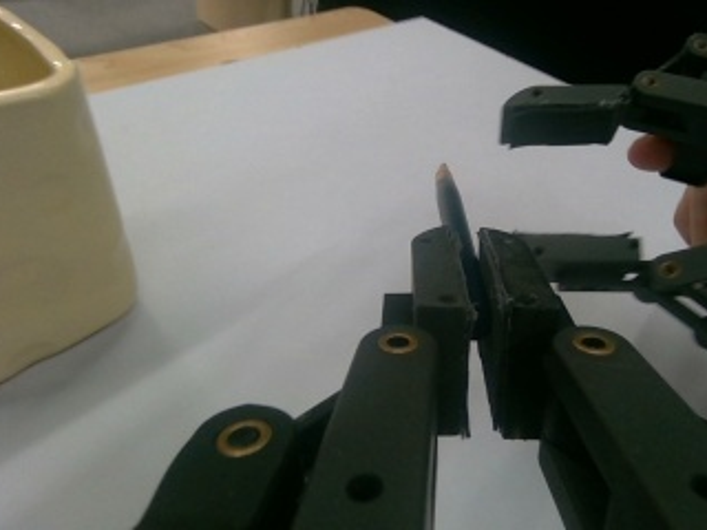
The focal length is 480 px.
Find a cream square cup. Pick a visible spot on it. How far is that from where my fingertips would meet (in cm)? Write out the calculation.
Where the fingertips would meet: pixel (460, 273), depth ≈ 11.2 cm
Cream square cup: pixel (40, 268), depth ≈ 16.4 cm
Ahead = object depth − fingertip depth = 16.4 − 11.2 = 5.2 cm
Right of the fingertips ≈ -14.0 cm
Down from the fingertips ≈ -0.1 cm
Total distance = √(ahead² + right² + down²) = √(5.2² + (-14.0)² + (-0.1)²) = 14.9 cm
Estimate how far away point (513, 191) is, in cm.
35.3
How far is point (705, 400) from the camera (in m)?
0.242
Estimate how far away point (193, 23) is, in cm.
202.4
